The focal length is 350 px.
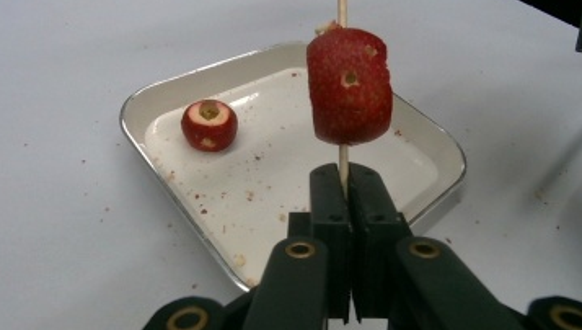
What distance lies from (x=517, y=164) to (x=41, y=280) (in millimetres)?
266

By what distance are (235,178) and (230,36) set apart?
0.148 metres

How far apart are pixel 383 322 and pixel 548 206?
0.444 ft

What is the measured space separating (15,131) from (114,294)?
0.115m

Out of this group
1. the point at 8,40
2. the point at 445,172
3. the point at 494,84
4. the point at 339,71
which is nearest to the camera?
the point at 339,71

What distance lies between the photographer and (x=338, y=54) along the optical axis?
2.90 inches

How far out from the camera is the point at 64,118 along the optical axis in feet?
0.666

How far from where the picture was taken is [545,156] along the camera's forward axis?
0.770 feet

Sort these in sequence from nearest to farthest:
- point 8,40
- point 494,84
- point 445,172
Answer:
point 445,172, point 8,40, point 494,84

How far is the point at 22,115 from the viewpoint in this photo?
7.91 inches

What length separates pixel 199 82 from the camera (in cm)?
21.8

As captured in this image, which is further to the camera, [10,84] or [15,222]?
[10,84]

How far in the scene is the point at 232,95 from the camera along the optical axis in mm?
230

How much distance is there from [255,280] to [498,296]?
0.114 m

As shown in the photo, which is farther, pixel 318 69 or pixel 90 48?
pixel 90 48

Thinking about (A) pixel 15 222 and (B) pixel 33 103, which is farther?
(B) pixel 33 103

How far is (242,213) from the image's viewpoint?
0.563ft

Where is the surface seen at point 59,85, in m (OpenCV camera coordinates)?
(-0.141, -0.048, 0.221)

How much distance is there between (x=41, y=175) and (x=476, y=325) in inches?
7.75

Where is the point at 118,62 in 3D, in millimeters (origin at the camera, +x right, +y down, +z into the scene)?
(-116, -69, 243)

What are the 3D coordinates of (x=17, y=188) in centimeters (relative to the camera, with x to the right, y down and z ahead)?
(-12.9, 1.1, 16.9)

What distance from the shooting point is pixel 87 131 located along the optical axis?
0.199 metres

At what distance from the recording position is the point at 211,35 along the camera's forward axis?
0.920 feet
